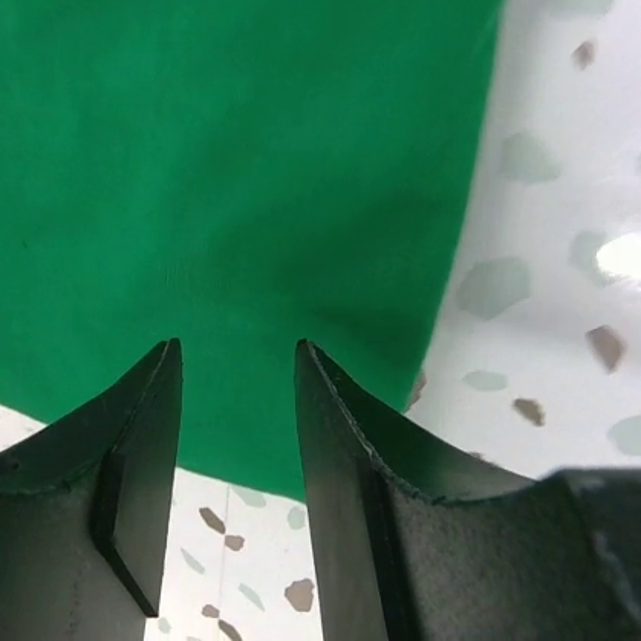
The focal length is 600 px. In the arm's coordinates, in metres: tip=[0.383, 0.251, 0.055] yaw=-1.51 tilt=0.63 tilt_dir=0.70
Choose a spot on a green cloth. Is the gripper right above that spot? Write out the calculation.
Green cloth: at (118, 129)
Spot straight below the gripper: (282, 305)
Error right in the image ≈ -0.049 m
Error up in the image ≈ 0.048 m
Image right, in the arm's axes = (cos(yaw), sin(yaw)) = (cos(-1.51), sin(-1.51)) = (0.061, -0.998)
Image up, in the arm's axes = (-sin(yaw), cos(yaw)) = (0.998, 0.061)
Move = error right × image right + error up × image up = -0.049 × (0.061, -0.998) + 0.048 × (0.998, 0.061) = (0.045, 0.052) m
Target = tip + move = (0.383, 0.251) + (0.045, 0.052) = (0.428, 0.303) m
Distance to move = √(0.045² + 0.052²) = 0.069 m
Lined up (within 0.02 m)? 0.069 ≥ 0.02, so no
